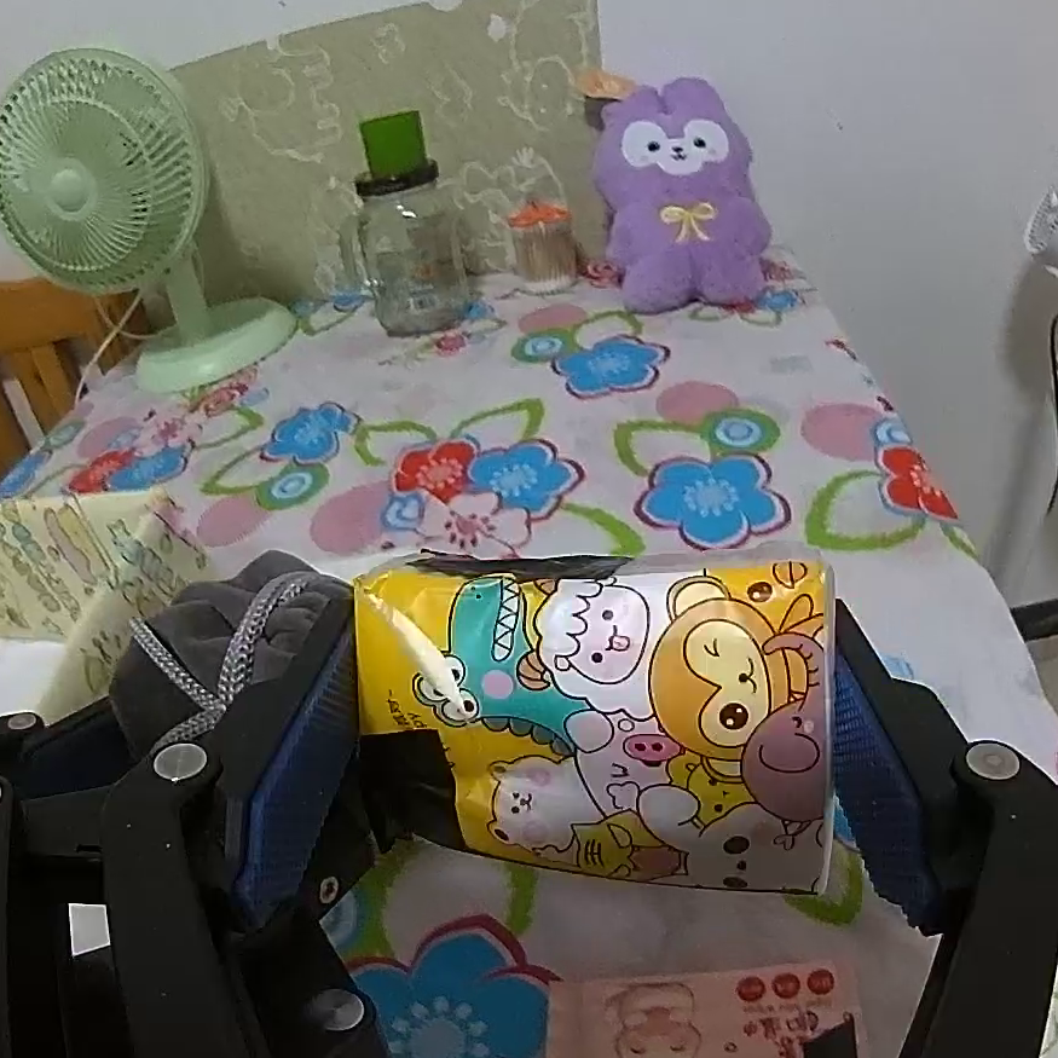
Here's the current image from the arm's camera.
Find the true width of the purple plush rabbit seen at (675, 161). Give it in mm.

That'd be about 120 mm.

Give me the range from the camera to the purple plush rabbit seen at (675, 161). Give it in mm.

It's 590 mm away.

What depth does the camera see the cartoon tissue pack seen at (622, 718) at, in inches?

3.7 in.

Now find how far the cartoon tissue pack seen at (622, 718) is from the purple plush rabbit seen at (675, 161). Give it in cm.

Just about 56.2 cm.

